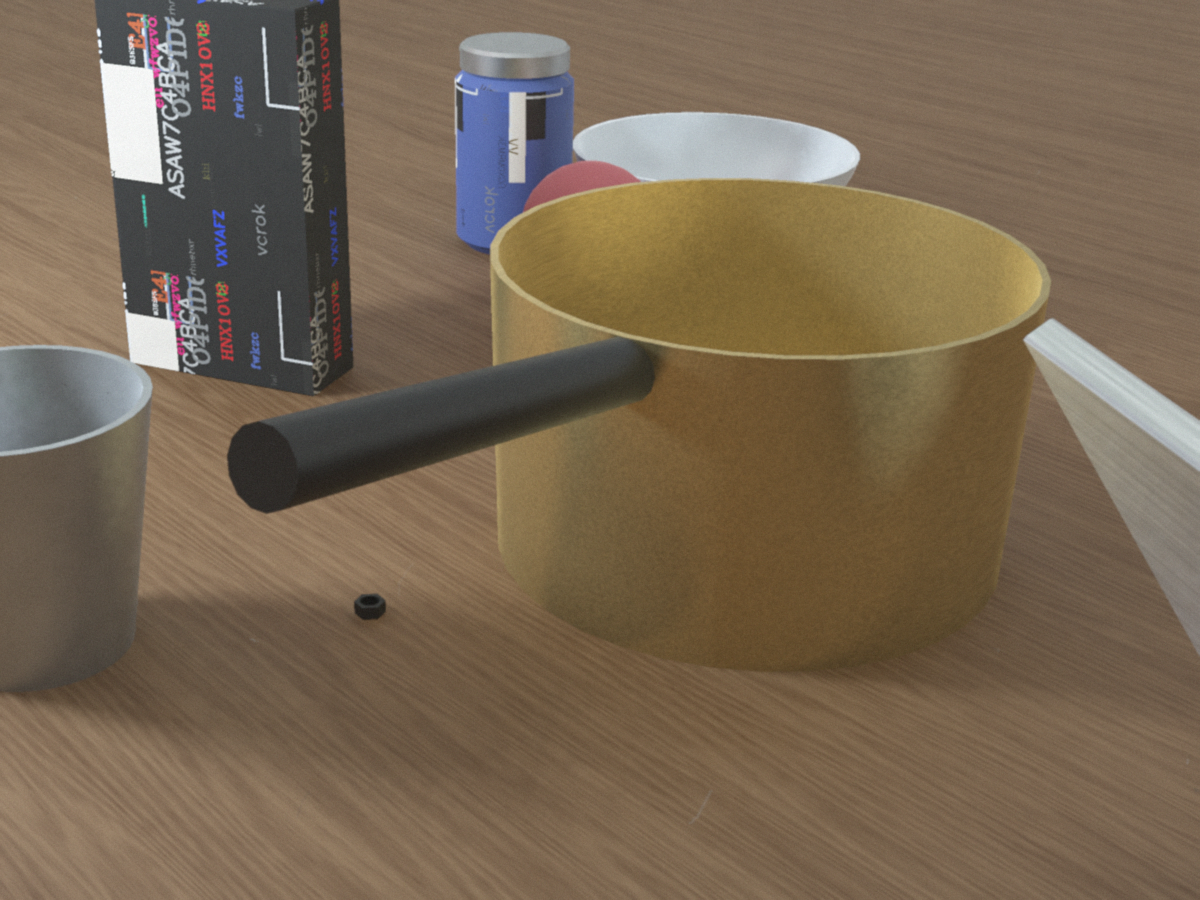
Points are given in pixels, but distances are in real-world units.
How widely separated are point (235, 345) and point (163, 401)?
0.136 ft

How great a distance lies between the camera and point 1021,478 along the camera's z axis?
0.70 m

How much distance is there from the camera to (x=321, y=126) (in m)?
0.72

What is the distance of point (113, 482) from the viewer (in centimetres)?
52.0

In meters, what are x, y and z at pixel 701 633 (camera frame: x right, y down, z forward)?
(0.034, 0.062, 0.558)

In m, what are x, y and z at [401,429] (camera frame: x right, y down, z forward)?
(-0.049, -0.005, 0.414)

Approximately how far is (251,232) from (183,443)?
0.10 meters

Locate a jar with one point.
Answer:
(508, 127)

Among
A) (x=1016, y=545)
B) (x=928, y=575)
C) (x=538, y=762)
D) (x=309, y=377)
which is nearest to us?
(x=538, y=762)

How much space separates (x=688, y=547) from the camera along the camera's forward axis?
545 millimetres

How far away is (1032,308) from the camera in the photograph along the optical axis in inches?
21.93

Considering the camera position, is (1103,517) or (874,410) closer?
(874,410)

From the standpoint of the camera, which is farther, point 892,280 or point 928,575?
point 892,280

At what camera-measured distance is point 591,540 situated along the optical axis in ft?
1.85

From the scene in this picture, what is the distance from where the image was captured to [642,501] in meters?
0.55

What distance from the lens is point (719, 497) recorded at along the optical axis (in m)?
0.53

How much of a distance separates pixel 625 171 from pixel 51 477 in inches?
16.80

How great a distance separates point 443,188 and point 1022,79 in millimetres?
586
